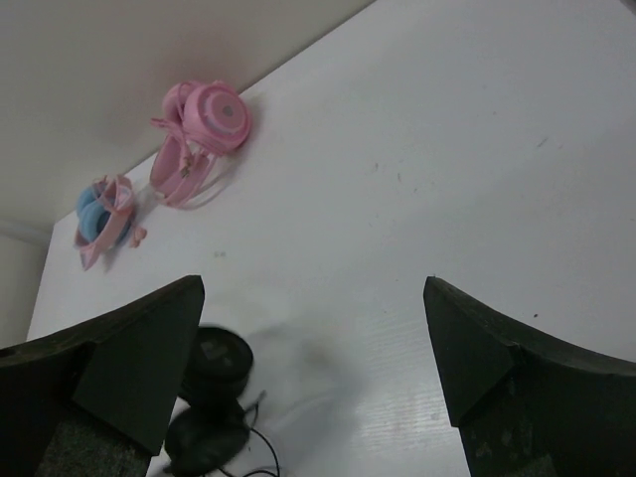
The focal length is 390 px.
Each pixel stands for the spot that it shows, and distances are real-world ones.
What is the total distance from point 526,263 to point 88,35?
0.660 meters

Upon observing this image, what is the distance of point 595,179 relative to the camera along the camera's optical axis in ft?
1.111

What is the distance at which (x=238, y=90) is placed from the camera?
2.296 feet

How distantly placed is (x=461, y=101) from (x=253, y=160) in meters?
0.316

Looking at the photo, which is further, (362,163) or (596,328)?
(362,163)

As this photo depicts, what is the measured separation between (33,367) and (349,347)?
1.183 ft

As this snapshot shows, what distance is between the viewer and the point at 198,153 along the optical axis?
57.6cm

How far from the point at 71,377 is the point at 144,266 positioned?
64.5cm

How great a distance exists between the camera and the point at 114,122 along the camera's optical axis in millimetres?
716

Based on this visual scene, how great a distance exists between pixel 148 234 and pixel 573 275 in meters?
0.643

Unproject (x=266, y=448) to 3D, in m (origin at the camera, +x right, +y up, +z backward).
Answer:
(-0.064, -0.228, -0.414)

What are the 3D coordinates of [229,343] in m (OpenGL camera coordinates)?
(-0.086, -0.095, -0.342)

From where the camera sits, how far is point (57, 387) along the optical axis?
0.070 metres

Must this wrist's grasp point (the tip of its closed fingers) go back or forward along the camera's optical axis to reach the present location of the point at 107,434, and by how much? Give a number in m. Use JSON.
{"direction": "back", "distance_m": 0.063}

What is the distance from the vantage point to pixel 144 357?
103 mm

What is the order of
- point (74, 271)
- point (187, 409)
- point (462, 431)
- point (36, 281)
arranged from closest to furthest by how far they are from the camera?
point (462, 431), point (187, 409), point (74, 271), point (36, 281)

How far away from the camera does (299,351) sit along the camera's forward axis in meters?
0.436

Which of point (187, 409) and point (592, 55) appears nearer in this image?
point (187, 409)

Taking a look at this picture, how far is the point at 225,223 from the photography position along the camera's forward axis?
59.0 cm

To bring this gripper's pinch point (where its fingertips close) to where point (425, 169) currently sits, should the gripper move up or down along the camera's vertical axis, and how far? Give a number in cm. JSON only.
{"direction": "up", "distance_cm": 9.3}

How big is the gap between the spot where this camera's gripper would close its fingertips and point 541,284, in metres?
0.264

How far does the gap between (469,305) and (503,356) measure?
1.08 inches

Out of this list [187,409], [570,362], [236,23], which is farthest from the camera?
[236,23]

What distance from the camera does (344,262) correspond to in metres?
0.448

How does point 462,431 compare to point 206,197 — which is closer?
point 462,431

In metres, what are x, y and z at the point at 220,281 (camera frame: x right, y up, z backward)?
(-0.150, -0.065, -0.547)

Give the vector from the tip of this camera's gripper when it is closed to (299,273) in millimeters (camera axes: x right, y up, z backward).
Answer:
(-27, -27, -327)
